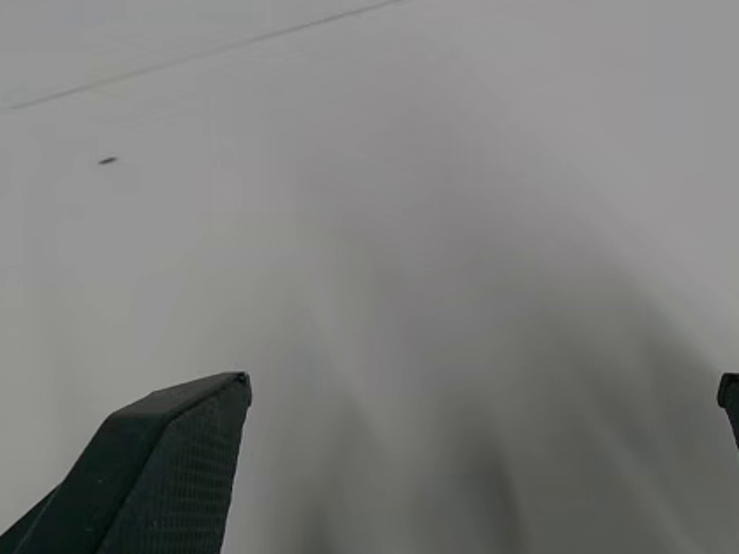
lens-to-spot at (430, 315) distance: 14.6 cm
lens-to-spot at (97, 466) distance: 6.8 cm
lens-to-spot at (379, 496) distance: 12.4 cm
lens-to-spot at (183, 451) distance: 7.8 cm
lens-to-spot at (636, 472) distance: 11.8 cm
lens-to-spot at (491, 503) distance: 12.0 cm
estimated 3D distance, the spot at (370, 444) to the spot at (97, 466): 6.9 cm
